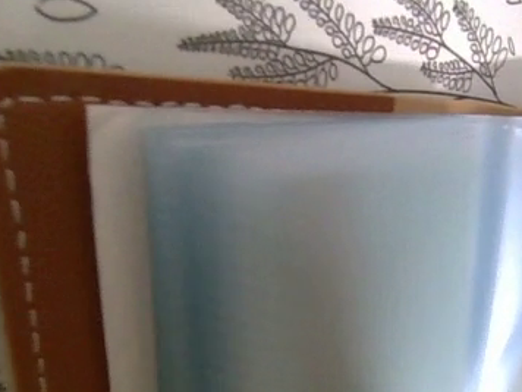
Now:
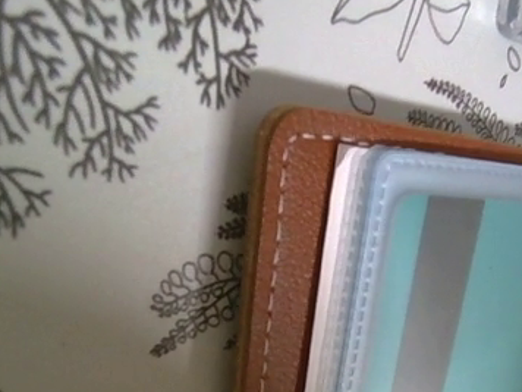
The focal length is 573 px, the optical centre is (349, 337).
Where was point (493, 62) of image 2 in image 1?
out of view
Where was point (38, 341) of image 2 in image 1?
out of view
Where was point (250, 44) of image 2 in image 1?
out of view
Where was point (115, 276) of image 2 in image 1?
out of view
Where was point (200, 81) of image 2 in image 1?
out of view
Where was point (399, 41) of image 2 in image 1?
out of view
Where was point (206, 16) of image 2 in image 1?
out of view
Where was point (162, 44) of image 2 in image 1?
out of view
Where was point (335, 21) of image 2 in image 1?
out of view
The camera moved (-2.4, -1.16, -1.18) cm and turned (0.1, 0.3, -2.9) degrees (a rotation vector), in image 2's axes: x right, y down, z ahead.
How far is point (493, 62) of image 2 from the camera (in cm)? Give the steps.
In image 1: out of view, so can't triangulate
Depth ≈ 9.2 cm
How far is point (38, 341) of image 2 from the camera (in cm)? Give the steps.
In image 1: out of view, so can't triangulate
Depth ≈ 6.0 cm
